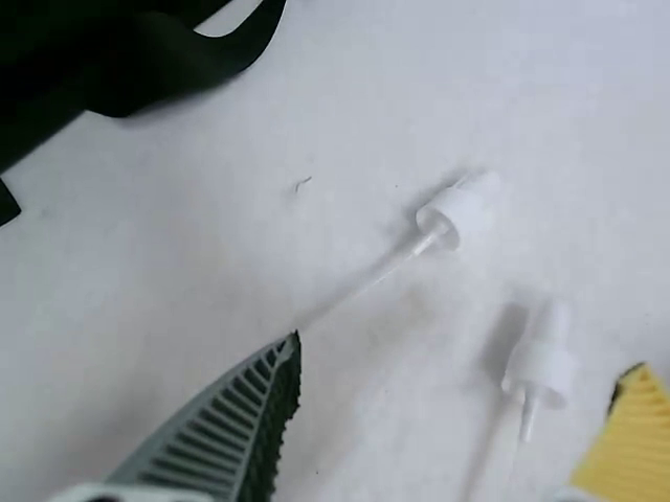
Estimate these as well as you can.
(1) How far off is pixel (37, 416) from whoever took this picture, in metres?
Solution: That's 0.178 m.
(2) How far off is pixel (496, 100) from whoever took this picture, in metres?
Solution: That's 0.250 m.
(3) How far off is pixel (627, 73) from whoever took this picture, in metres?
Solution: That's 0.258 m.
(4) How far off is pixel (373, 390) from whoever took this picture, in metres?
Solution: That's 0.182 m.
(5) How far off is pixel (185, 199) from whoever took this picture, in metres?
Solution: That's 0.222 m.
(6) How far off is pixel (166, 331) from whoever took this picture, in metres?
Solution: That's 0.193 m.
